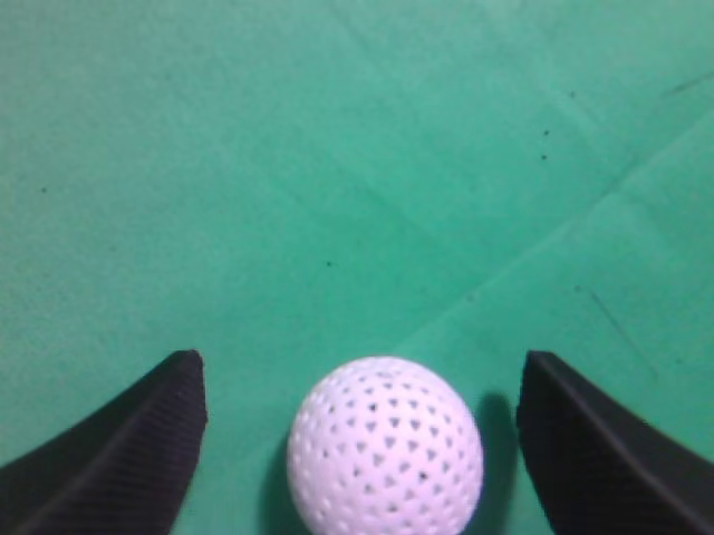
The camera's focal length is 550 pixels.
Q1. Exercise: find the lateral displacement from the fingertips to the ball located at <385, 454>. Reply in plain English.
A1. The left/right gap between the gripper fingers and the ball located at <385, 454> measures 0.3 cm right.

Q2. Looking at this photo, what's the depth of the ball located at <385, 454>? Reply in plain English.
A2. The ball located at <385, 454> has a depth from the camera of 9.7 cm.

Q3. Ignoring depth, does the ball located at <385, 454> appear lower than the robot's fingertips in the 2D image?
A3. Yes.

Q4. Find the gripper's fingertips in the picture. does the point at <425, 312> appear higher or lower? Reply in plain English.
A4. In the picture, the point at <425, 312> appears higher than the gripper's fingertips.

